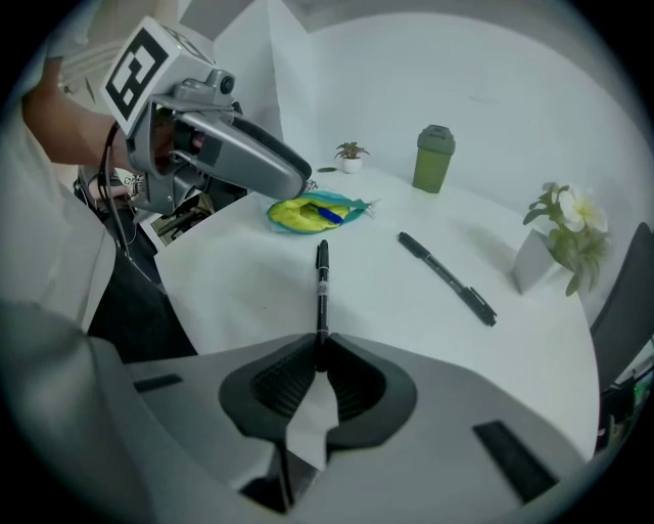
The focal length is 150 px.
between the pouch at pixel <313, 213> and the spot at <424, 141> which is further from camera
spot at <424, 141>
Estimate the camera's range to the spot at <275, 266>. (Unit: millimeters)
177
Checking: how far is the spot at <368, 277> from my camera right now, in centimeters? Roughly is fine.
16
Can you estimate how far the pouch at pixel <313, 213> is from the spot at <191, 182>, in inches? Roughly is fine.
6
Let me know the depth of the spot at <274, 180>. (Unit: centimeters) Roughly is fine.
11
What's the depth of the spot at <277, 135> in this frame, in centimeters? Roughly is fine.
46
